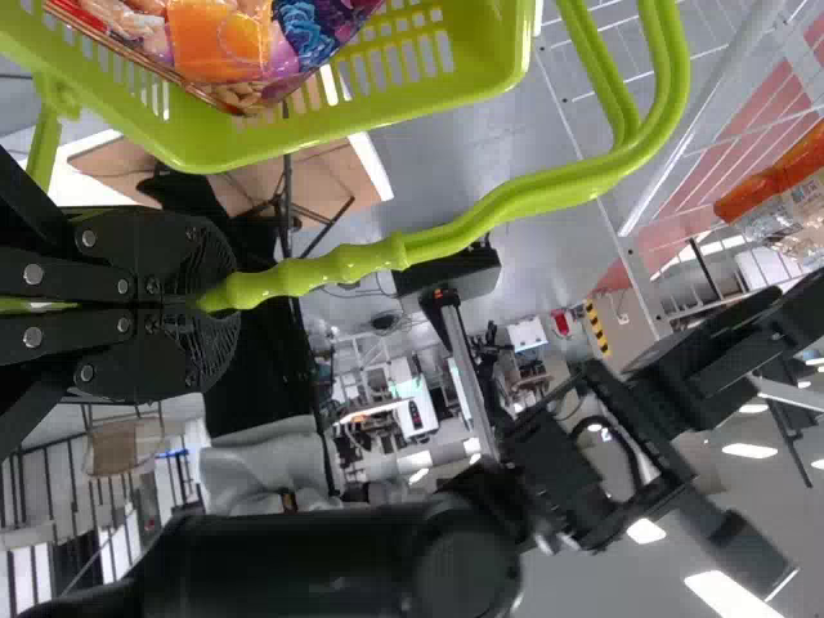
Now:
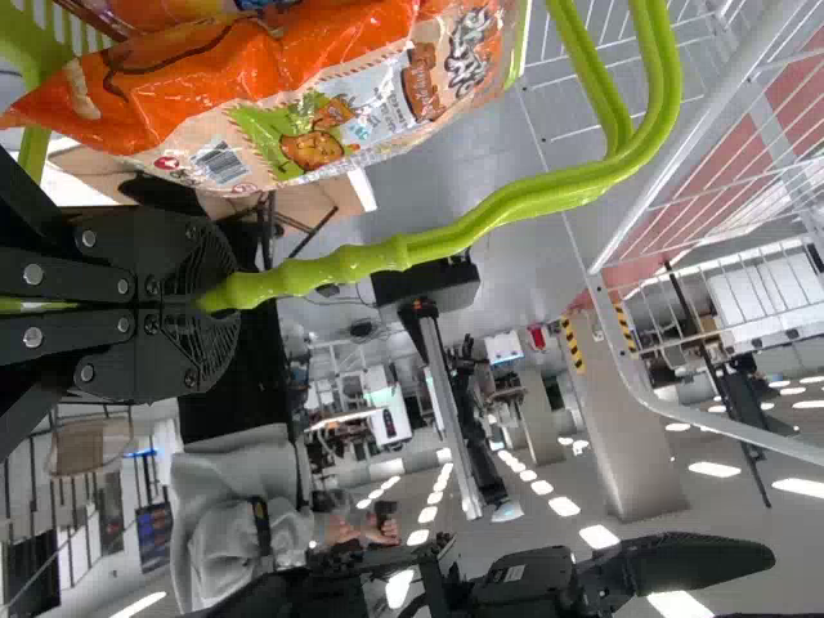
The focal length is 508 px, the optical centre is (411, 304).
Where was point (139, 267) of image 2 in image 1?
on the gripper
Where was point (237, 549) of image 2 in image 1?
hidden
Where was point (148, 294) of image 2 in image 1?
on the gripper
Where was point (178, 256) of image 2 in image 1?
on the gripper
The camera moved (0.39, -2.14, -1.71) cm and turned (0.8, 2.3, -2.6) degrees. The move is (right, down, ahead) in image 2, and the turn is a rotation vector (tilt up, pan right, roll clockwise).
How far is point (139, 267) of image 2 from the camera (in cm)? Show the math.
Same point in image 1: it moves with the camera, so can't triangulate
Depth by eye ~ 15.0 cm
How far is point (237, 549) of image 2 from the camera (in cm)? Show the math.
Same point in image 1: hidden, so can't triangulate
Depth by eye ~ 125.2 cm
